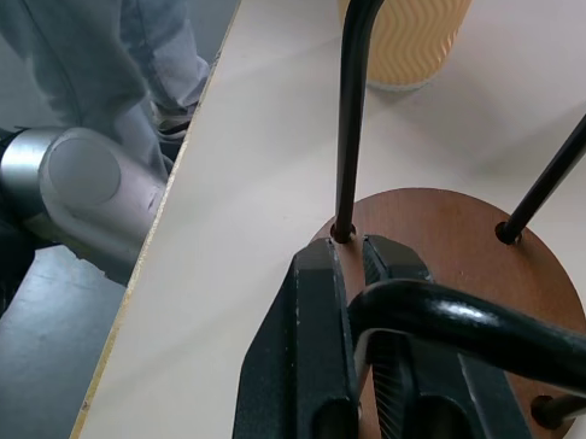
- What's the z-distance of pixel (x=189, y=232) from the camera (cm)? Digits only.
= 19.9
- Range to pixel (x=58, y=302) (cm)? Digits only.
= 111.0
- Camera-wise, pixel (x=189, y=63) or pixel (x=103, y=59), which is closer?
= pixel (x=103, y=59)
